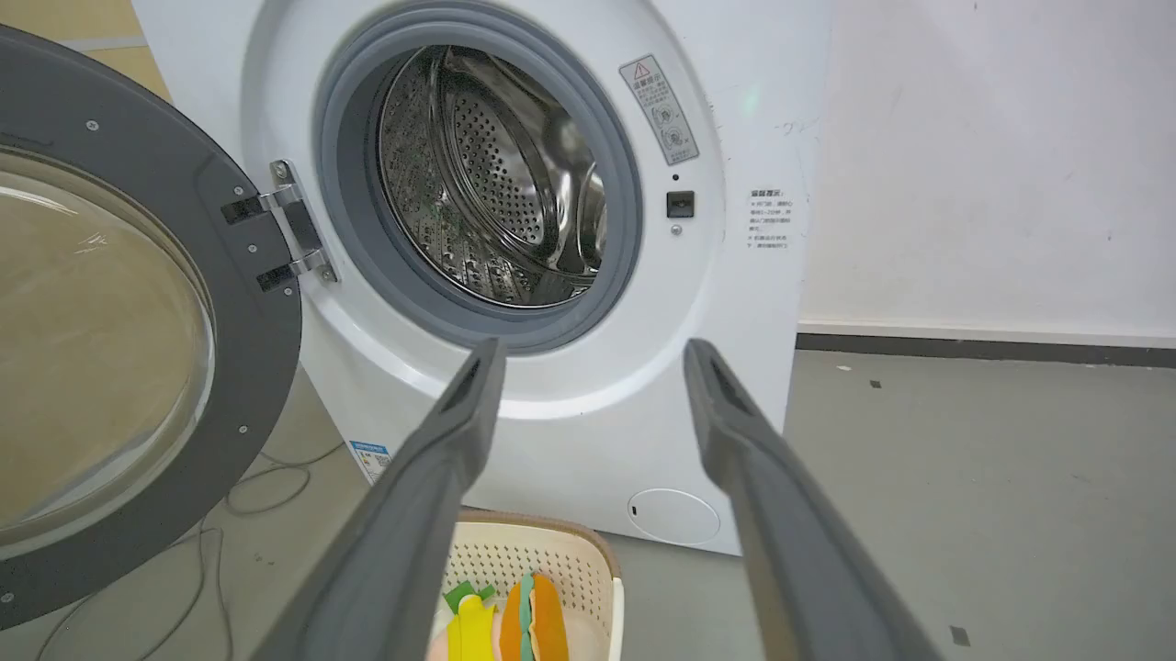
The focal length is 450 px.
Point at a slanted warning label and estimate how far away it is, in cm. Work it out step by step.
Location: (643, 74)
Edges: (635, 61), (687, 159)
Size in the image = √((687 − 635)² + (159 − 61)²) = 111 px
Physical size ≈ 8.0 cm
Distance from the camera = focal length × physical size / size in the image = 450 × 8.0 / 111 = 32.4 cm
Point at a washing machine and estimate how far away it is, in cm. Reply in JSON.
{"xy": [435, 175], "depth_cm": 78.3}
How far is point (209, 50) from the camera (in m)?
0.399
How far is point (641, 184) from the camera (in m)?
0.373
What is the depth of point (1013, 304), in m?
0.784
